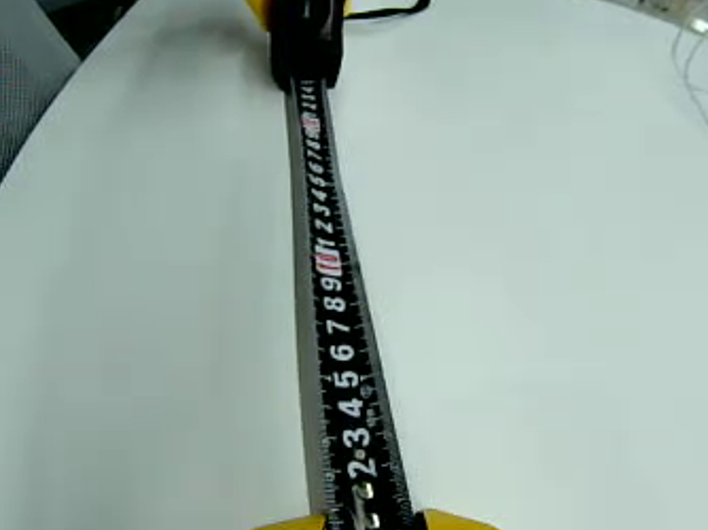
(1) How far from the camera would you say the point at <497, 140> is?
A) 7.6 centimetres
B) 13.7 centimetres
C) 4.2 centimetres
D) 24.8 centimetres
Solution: D
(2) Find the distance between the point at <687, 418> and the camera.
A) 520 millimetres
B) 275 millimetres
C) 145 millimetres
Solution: C
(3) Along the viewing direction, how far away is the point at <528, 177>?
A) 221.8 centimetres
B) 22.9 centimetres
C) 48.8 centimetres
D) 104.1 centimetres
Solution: B
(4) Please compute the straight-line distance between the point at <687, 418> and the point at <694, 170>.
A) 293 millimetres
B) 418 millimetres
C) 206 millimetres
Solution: C
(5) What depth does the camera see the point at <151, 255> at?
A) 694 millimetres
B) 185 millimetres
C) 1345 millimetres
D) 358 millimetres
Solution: B
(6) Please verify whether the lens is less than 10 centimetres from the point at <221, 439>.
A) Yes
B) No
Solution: B
